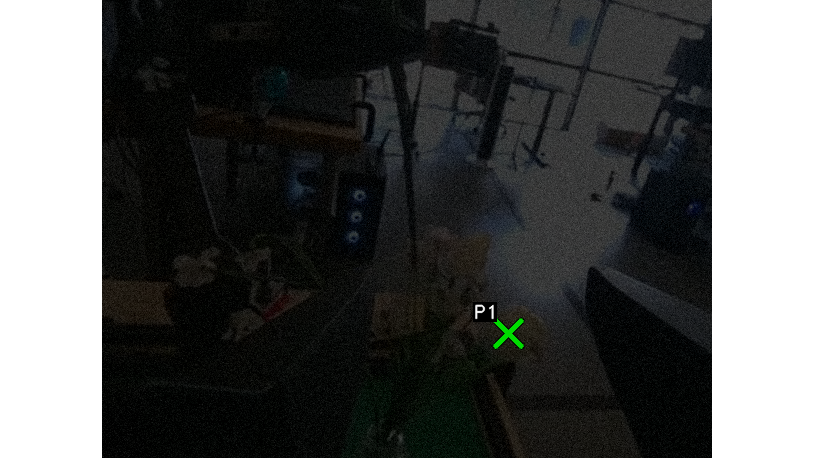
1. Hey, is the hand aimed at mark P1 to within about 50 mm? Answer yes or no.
No.
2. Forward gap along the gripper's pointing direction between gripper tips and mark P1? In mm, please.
145 mm.
